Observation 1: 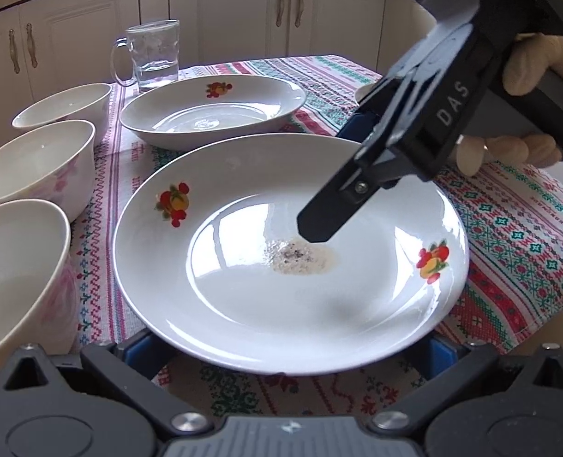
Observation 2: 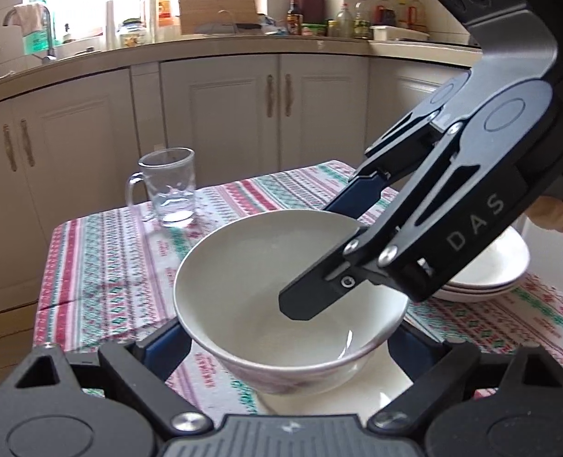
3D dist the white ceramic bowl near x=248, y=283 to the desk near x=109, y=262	29.5 cm
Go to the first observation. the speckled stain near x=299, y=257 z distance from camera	17.9 cm
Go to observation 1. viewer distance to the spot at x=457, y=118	10.7 cm
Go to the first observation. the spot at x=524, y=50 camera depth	12.6 cm
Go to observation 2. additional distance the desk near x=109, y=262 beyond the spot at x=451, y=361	32.5 cm
